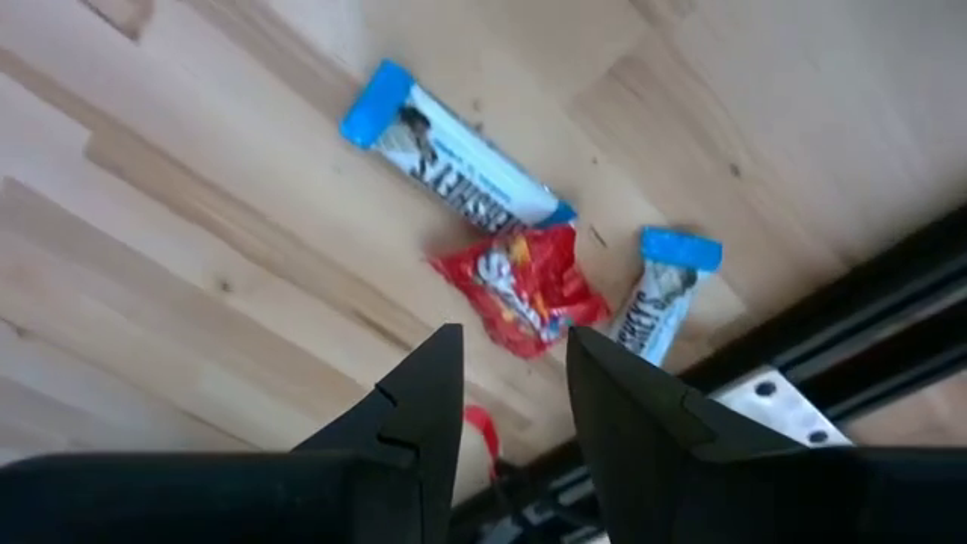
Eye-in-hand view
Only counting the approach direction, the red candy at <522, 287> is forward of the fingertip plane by 92 mm.
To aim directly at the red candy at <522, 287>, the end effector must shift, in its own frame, down.
